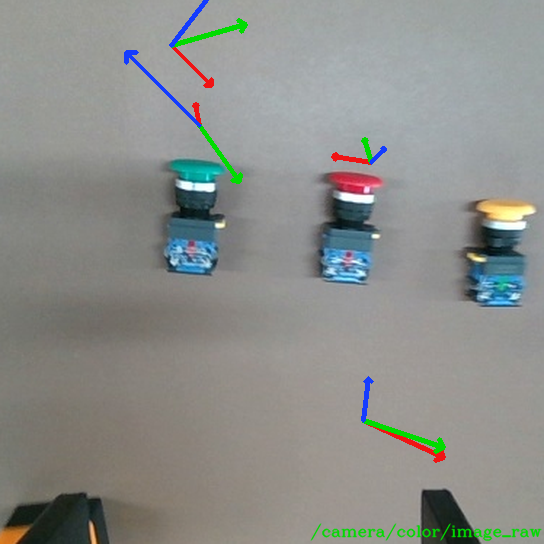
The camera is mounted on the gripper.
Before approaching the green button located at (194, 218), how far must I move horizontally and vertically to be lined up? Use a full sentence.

To face the green button located at (194, 218) head-on, the hand should translate 5.5 centimetres to the left and 8.6 centimetres up.

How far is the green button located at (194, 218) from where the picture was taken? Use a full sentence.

The depth of the green button located at (194, 218) is 39.0 centimetres.

